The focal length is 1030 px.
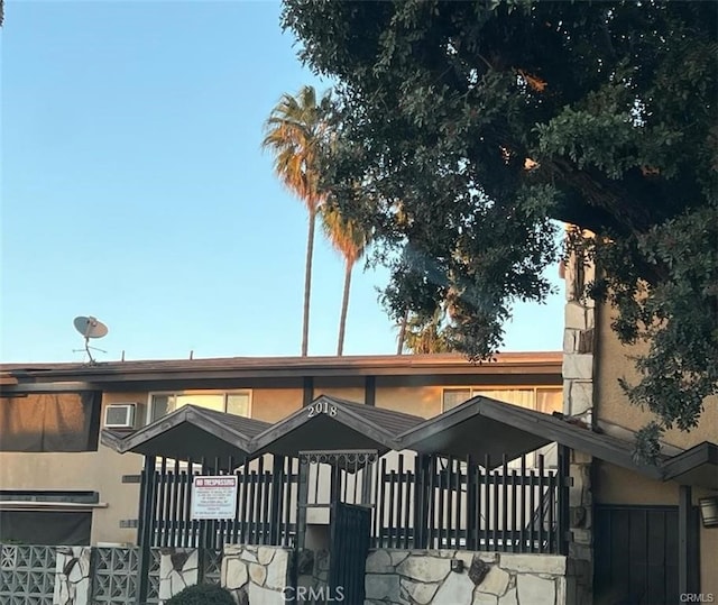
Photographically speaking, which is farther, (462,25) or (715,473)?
(715,473)

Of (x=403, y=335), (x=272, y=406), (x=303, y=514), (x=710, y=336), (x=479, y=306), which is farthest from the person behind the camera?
(x=403, y=335)

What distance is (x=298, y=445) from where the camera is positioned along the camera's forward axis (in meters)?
13.4

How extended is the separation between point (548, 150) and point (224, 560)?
22.8 feet

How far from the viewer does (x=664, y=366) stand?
8555mm

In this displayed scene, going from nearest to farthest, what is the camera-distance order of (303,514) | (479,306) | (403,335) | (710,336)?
1. (710,336)
2. (479,306)
3. (303,514)
4. (403,335)

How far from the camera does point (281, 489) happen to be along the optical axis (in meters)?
13.0

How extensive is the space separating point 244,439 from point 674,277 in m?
6.32

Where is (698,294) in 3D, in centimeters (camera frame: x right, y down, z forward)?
(271, -6, 825)

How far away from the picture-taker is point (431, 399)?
1748 centimetres

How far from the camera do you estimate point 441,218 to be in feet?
33.1

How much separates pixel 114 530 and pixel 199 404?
2728mm

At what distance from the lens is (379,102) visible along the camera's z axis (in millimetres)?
9742

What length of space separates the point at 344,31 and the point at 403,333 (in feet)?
83.9

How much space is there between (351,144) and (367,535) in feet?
16.4

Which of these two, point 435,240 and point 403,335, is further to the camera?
point 403,335

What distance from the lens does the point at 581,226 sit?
33.2 feet

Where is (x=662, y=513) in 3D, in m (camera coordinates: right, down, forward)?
(3.93, 2.73, 13.36)

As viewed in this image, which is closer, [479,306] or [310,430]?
[479,306]

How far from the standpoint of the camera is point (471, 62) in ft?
31.1

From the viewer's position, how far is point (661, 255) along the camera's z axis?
8438 mm

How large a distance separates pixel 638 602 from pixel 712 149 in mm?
6858

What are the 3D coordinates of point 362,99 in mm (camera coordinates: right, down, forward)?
(38, -1977, 10047)
